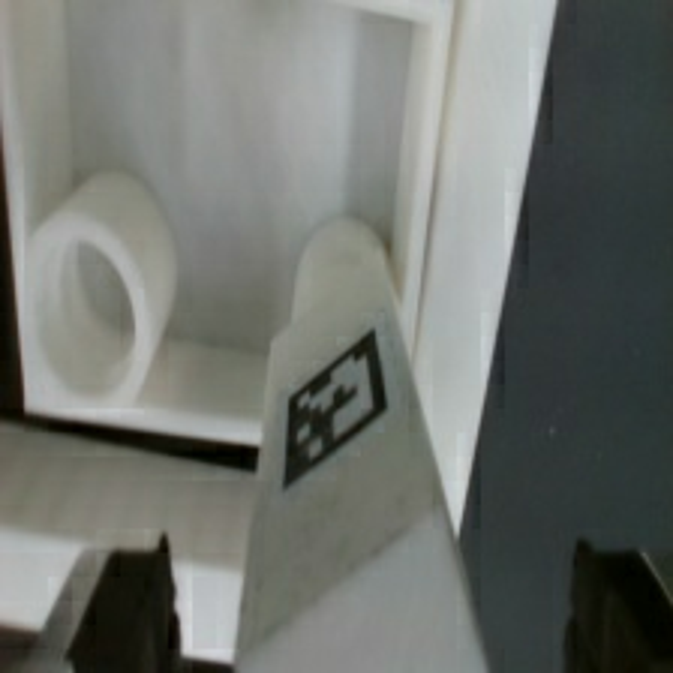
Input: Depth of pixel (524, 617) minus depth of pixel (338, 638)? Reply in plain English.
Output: It's 0.12 m deeper.
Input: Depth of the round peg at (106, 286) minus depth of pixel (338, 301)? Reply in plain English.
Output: It's 0.03 m deeper.
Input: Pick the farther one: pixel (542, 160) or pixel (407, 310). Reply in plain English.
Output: It would be pixel (542, 160).
